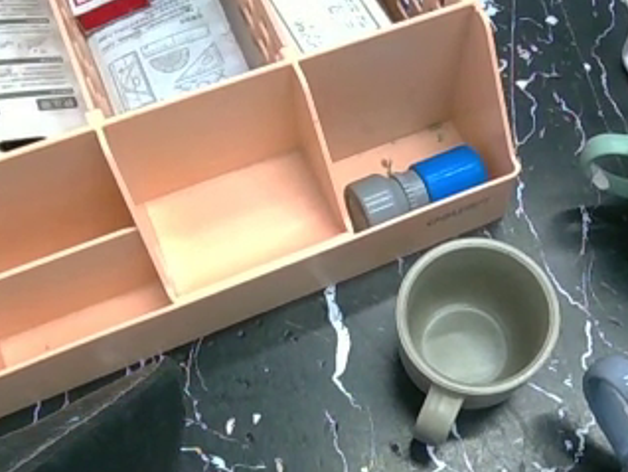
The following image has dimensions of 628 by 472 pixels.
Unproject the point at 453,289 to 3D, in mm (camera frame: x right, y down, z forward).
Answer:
(62, 24, 338)

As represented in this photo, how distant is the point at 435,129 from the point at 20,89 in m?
0.20

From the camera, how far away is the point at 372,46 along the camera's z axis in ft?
1.07

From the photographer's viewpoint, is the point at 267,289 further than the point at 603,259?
No

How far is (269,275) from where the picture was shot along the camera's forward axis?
334 mm

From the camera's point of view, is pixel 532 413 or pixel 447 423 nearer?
pixel 447 423

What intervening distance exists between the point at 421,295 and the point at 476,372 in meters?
0.05

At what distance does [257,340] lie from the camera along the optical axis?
36.1 cm

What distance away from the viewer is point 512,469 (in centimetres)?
32.7

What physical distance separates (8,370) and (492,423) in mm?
203

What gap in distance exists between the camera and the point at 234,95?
321 millimetres

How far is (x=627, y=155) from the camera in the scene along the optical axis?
0.34 meters

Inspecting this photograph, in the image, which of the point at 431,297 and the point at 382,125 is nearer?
the point at 431,297

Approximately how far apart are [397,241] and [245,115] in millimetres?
88

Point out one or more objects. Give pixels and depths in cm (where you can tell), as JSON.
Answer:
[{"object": "salmon-pink slotted organizer", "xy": [97, 103]}, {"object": "olive cup", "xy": [474, 324], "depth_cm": 34.7}]

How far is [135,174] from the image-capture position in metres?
0.34

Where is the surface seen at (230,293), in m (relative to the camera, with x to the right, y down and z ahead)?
(-0.035, 0.025, 0.334)

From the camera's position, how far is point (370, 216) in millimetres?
349
